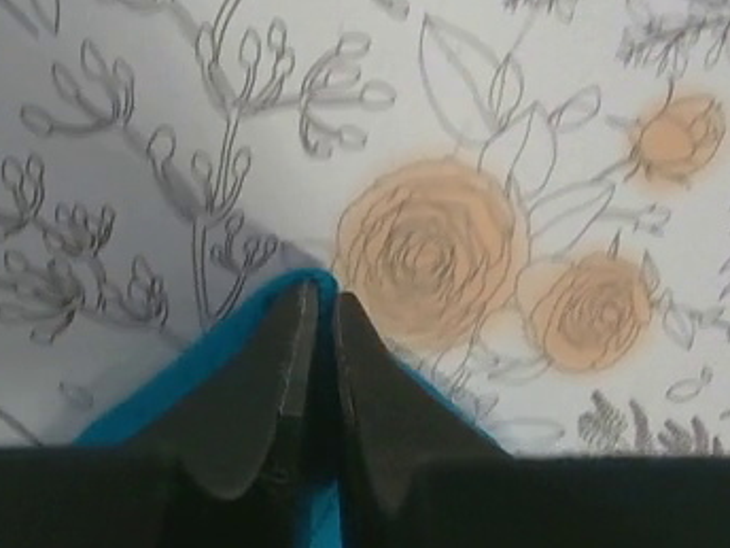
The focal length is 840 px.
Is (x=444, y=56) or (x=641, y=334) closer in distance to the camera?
(x=444, y=56)

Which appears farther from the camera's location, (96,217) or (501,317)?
(501,317)

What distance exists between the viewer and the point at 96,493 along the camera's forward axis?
3.3cm

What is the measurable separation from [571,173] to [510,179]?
0.013 m

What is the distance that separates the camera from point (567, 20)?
147 mm

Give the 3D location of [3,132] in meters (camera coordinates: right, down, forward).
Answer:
(-0.056, -0.022, 0.126)

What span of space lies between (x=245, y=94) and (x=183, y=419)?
0.066 meters

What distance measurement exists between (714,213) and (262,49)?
10.1cm

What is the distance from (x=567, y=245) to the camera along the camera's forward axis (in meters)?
0.167

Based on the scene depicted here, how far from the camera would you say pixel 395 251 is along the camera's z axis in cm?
15.5

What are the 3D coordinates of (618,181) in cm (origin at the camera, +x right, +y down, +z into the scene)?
(5.0, -1.8, 16.4)

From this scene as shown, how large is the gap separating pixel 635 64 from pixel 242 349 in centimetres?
9.4

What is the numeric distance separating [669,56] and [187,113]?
9.1 cm

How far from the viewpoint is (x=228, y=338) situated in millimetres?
148

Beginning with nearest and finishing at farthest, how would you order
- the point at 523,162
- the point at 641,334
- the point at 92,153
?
the point at 92,153 → the point at 523,162 → the point at 641,334

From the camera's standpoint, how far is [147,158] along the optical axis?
134 mm

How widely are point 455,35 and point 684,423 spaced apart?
0.356 feet

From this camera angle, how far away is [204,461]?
7.5cm

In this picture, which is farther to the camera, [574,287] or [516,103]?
[574,287]

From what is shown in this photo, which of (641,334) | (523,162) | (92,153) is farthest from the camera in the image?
(641,334)

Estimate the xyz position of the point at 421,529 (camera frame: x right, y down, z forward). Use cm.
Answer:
(0.2, 1.0, 3.4)

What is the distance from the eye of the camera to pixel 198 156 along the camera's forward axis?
137 millimetres

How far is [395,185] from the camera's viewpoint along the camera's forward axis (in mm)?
150
